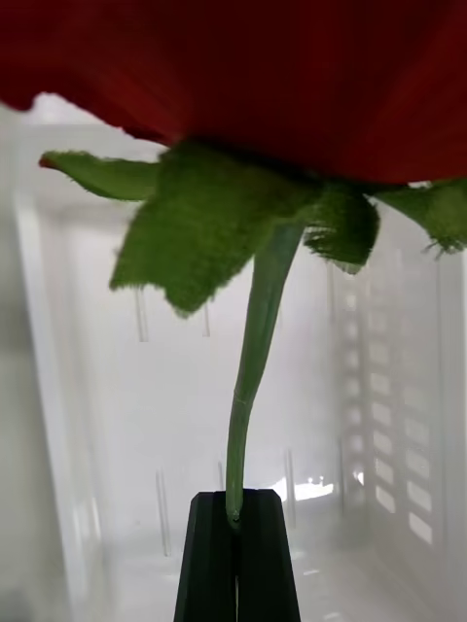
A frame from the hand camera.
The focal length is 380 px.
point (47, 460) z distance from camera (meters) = 0.295
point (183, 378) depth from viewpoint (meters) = 0.300
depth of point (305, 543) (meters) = 0.331
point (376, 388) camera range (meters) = 0.315
